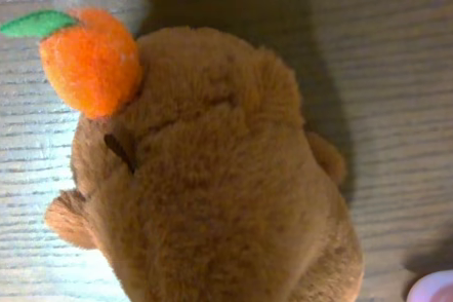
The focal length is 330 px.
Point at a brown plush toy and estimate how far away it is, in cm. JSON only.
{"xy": [206, 205], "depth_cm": 7.4}
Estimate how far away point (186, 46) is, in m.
0.087
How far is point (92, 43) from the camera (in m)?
0.069
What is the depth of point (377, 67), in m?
0.112
